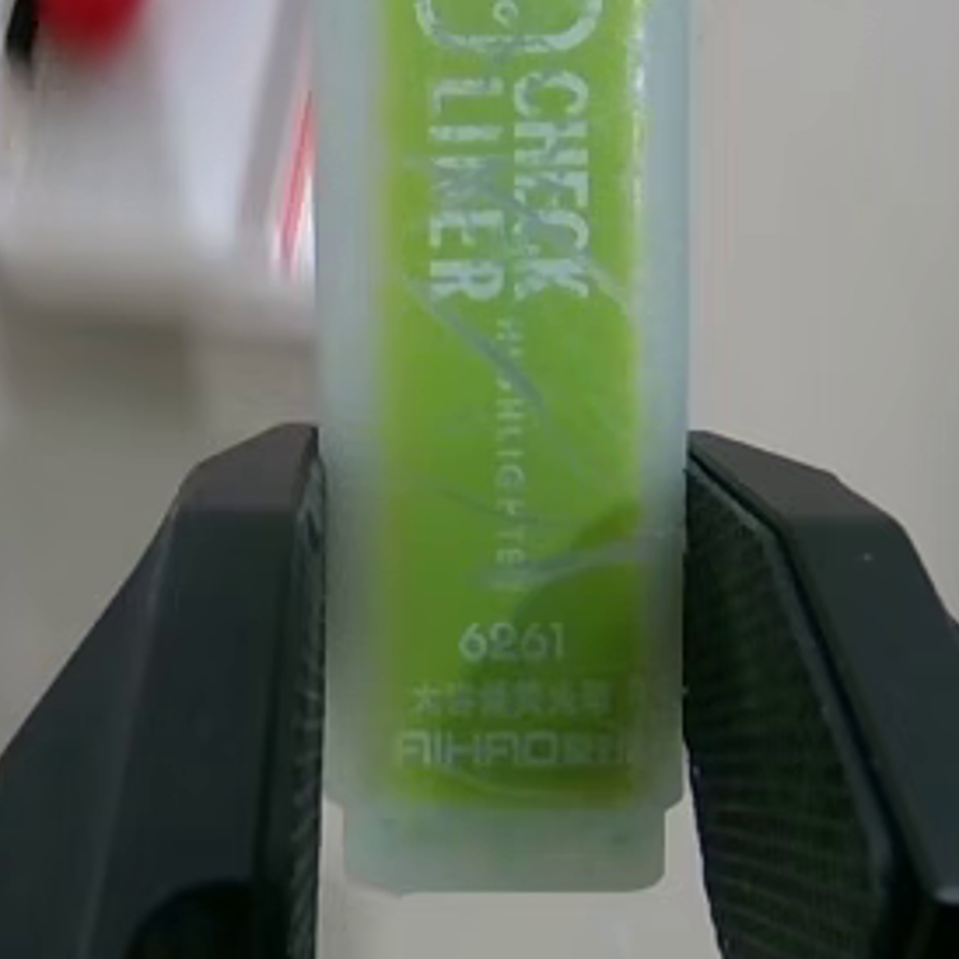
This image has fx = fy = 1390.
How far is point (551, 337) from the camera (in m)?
0.09
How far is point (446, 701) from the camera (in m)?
0.09
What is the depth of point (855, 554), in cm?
7.4
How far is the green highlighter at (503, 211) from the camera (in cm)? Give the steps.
Real size ≈ 2.3 cm
Edges: (320, 211), (687, 211)
Size in pixels = 687 − 320 = 367 px
Distance = focal length × real size ÷ size in pixels = 1390 × 2.3 ÷ 367 = 8.7 cm
